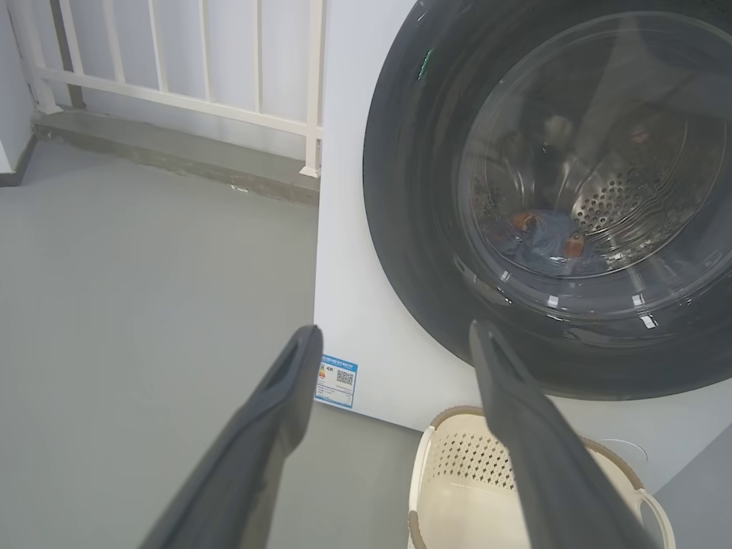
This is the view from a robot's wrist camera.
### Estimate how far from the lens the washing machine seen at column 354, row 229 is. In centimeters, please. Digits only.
44.6

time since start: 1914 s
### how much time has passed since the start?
1914 s

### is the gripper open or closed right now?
the gripper is open, with a clear gap between its two fingers.

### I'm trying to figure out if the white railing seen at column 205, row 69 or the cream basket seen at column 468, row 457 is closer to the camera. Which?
cream basket

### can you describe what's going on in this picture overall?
a front-loading washing machine with a big round glass door fills the right side, and some fabric is visible inside the drum. a laundry basket sits below it, and there's a railing along the wall at the upper left. two gripper fingers reach in from the bottom.

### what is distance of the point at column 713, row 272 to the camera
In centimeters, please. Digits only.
33.5

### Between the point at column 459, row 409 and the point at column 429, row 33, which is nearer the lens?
point at column 429, row 33

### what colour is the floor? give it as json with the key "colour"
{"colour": "grey"}

